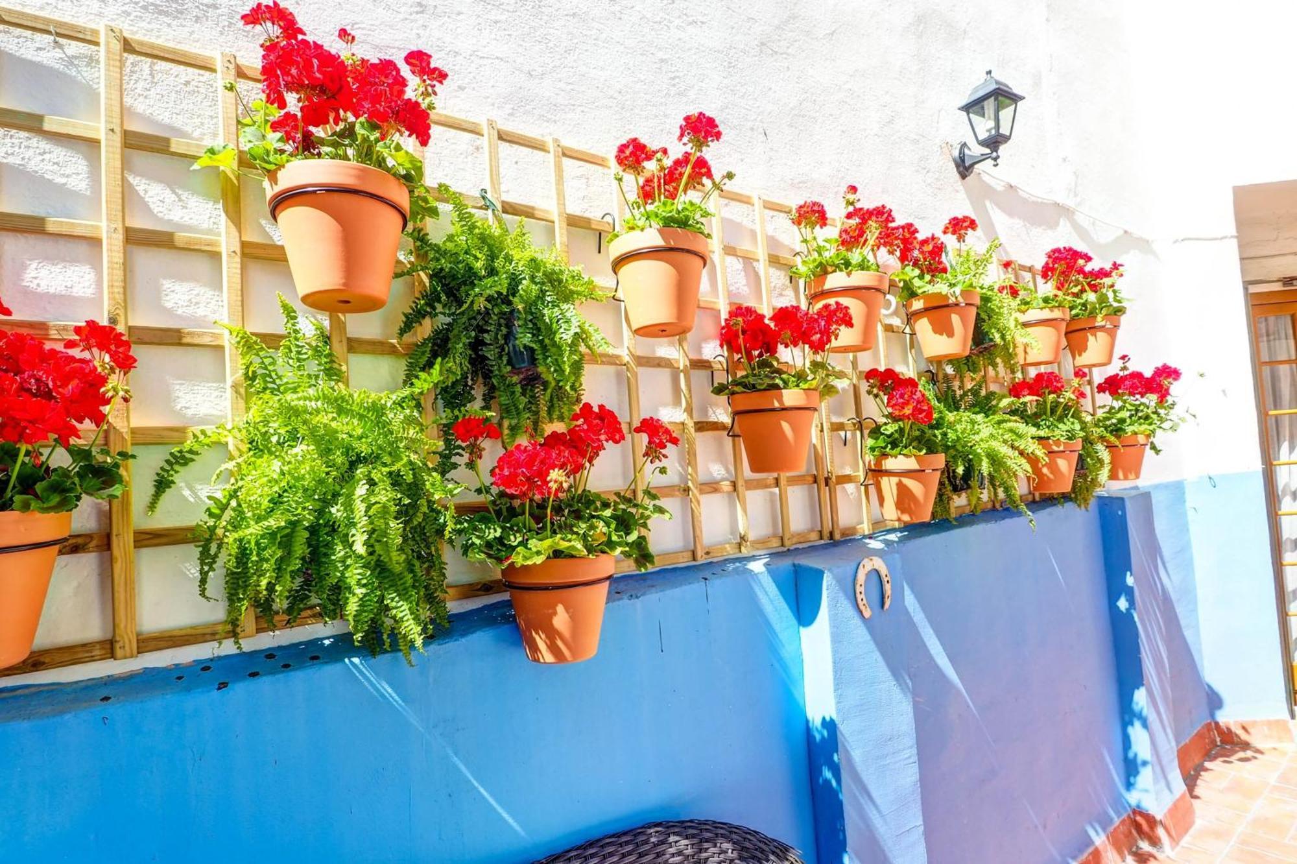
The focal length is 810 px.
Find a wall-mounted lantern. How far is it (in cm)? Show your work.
Location: (987, 122)
Endpoints: (965, 176), (1001, 80)
Span in pixels = √((1001 − 965)² + (176 − 80)²) = 103 px
Actual span ≈ 30.9 cm
Distance from the camera = focal length × actual span / span in pixels = 810 × 30.9 / 103 = 243.0 cm
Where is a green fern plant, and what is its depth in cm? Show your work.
Location: (321, 497)
Endpoints: (238, 328), (407, 658)
Span in pixels = √((407 − 238)² + (658 − 328)²) = 371 px
Actual span ≈ 49.9 cm
Distance from the camera = focal length × actual span / span in pixels = 810 × 49.9 / 371 = 108.9 cm
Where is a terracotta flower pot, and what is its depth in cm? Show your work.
Location: (338, 231)
Endpoints: (315, 159), (364, 310)
Span in pixels = √((364 − 315)² + (310 − 159)²) = 159 px
Actual span ≈ 21.9 cm
Distance from the camera = focal length × actual span / span in pixels = 810 × 21.9 / 159 = 111.6 cm
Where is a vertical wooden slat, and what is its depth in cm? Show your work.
Location: (120, 320)
Endpoints: (110, 24), (120, 658)
Span in pixels = √((120 − 110)² + (658 − 24)²) = 634 px
Actual span ≈ 87.8 cm
Distance from the camera = focal length × actual span / span in pixels = 810 × 87.8 / 634 = 112.2 cm
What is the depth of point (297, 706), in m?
1.124
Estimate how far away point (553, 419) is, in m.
1.357
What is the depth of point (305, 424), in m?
1.094
